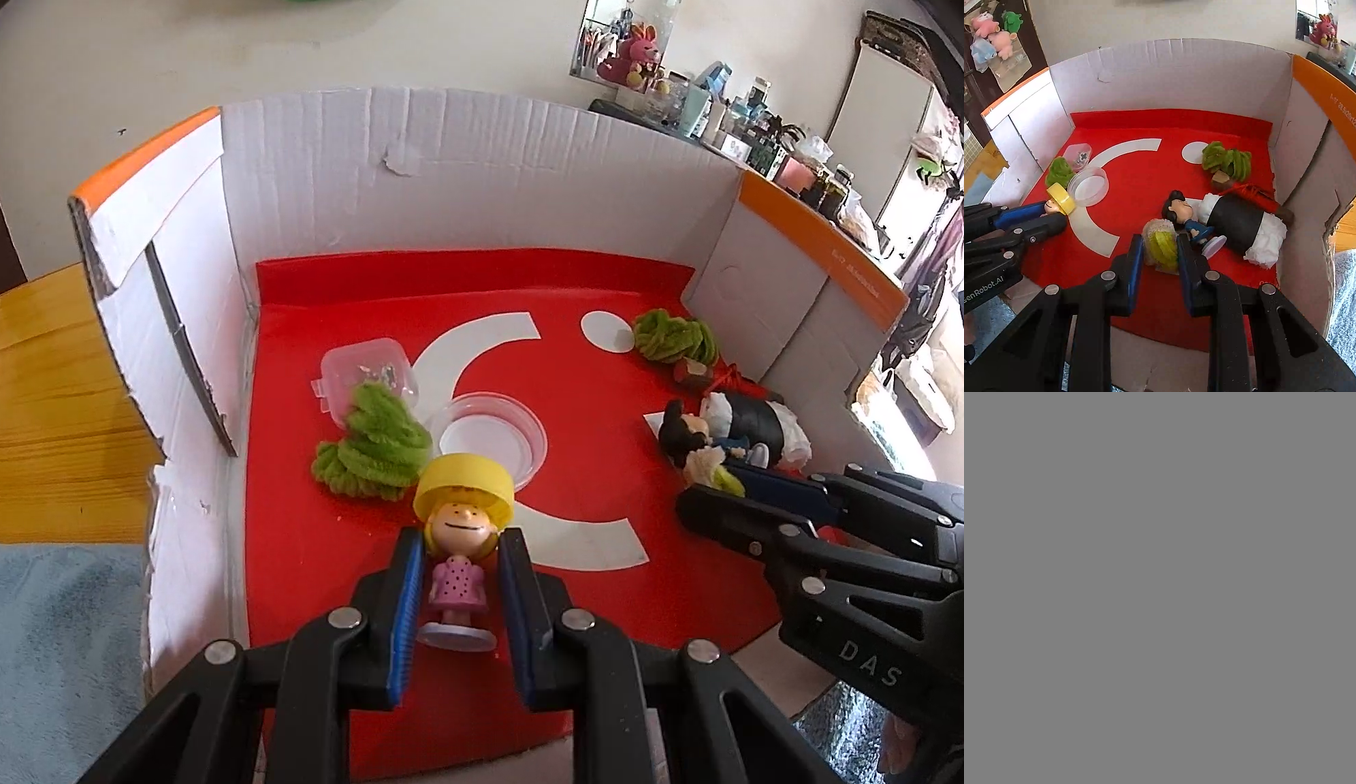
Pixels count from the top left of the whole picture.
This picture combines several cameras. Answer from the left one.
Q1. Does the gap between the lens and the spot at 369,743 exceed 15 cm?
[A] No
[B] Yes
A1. [A] No

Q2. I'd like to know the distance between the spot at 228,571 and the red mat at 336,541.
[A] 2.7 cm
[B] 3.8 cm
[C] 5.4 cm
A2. [B] 3.8 cm

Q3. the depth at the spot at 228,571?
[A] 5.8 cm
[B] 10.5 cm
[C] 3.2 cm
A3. [B] 10.5 cm

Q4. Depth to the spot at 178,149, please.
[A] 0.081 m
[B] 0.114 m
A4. [A] 0.081 m

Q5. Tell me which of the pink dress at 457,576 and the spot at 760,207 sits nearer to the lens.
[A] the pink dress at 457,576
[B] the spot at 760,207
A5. [A] the pink dress at 457,576

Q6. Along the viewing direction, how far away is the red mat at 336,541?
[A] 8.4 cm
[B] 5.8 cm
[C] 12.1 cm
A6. [C] 12.1 cm

